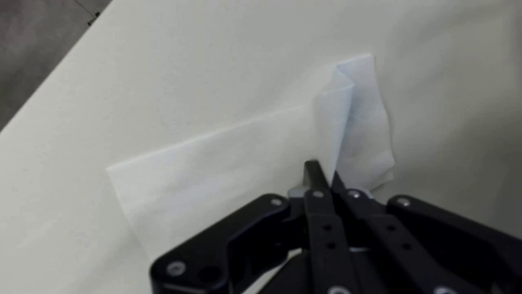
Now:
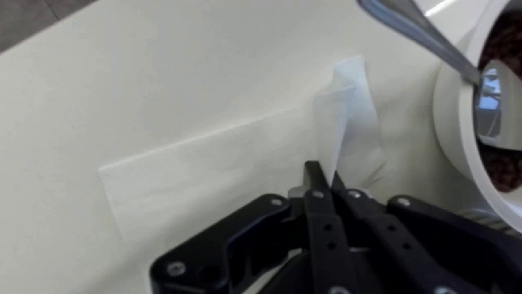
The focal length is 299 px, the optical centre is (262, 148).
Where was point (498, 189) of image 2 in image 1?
out of view
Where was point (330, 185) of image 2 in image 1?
on the gripper
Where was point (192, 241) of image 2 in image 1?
on the gripper
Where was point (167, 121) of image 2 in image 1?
[261, 45]
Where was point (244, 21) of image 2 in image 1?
out of view
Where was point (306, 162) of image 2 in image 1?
on the gripper
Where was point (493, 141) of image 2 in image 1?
out of view
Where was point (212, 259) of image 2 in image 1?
on the gripper
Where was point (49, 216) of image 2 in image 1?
[180, 157]
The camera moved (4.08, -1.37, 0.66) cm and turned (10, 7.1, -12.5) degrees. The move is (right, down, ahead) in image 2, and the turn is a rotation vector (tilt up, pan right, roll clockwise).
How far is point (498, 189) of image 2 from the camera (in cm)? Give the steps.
Match in image 1: out of view, so can't triangulate
Estimated depth ≈ 19.8 cm
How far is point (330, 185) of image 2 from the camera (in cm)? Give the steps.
Match in image 1: it moves with the camera, so can't triangulate
Estimated depth ≈ 13.9 cm
